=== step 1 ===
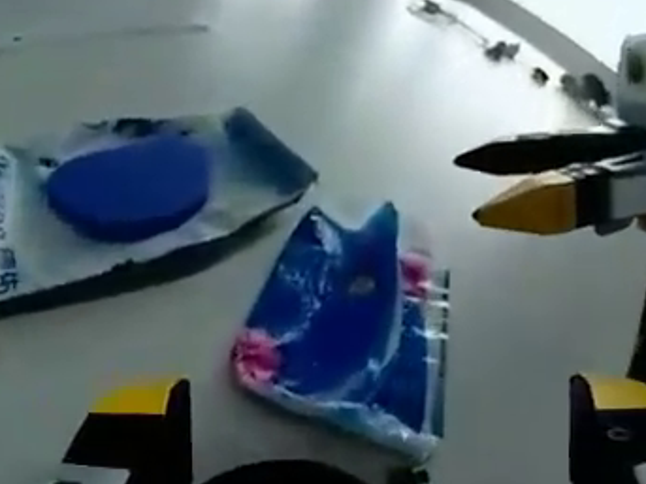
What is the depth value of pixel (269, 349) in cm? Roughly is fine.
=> 19 cm
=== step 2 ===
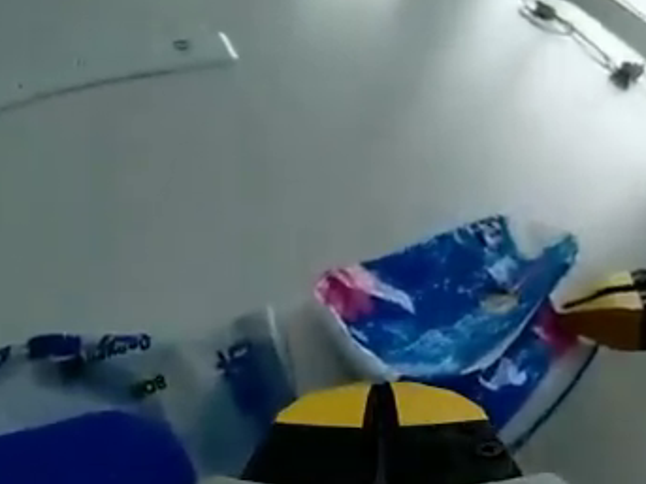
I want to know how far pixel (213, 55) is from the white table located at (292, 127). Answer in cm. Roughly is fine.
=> 10 cm
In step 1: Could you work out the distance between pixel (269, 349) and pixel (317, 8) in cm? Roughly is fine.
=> 64 cm
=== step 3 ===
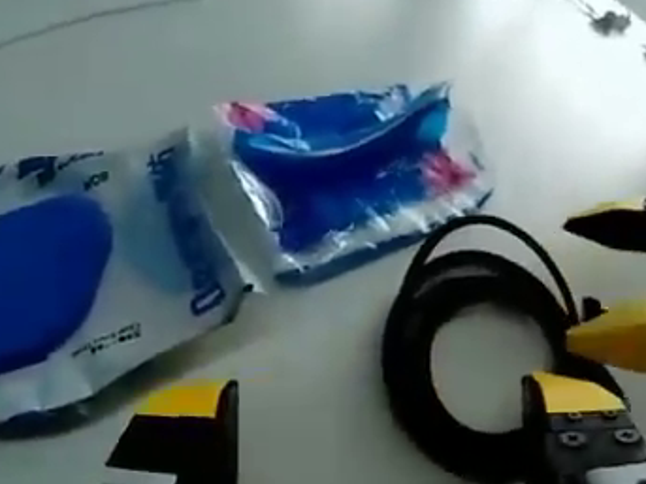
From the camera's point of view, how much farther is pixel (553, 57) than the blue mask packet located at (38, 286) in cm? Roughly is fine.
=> 25 cm
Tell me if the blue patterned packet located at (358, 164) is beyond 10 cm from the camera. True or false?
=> True
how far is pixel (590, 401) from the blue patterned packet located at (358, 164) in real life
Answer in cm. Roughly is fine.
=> 15 cm
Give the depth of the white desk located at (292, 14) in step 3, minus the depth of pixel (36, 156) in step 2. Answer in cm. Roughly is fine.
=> 12 cm
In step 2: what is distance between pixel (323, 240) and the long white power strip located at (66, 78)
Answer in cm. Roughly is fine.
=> 22 cm
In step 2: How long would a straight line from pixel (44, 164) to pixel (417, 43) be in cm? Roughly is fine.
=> 37 cm
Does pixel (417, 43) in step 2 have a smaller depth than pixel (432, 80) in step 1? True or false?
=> True
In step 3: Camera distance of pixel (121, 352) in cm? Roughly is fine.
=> 13 cm
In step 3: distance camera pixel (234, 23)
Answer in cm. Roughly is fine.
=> 29 cm
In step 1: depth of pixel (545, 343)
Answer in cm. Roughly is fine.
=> 26 cm
